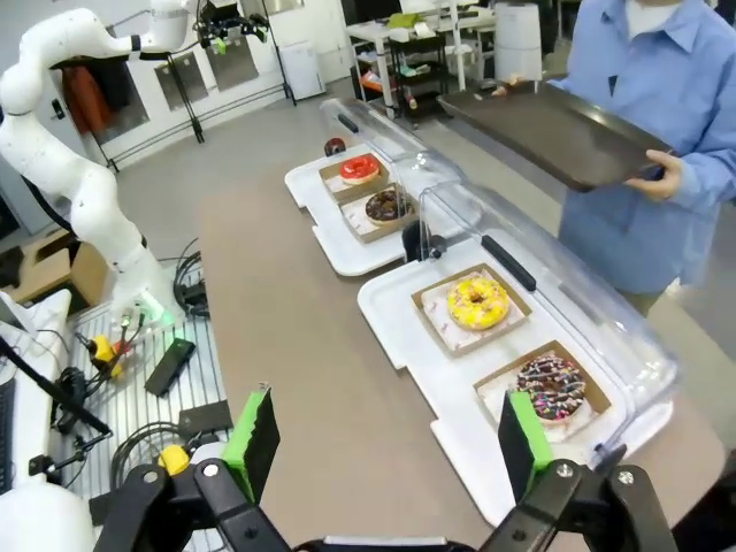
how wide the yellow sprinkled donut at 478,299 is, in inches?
3.6 inches
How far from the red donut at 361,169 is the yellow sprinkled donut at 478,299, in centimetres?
46.5 centimetres
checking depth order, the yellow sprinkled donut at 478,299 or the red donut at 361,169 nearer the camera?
the yellow sprinkled donut
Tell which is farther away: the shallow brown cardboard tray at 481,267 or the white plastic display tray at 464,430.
the shallow brown cardboard tray
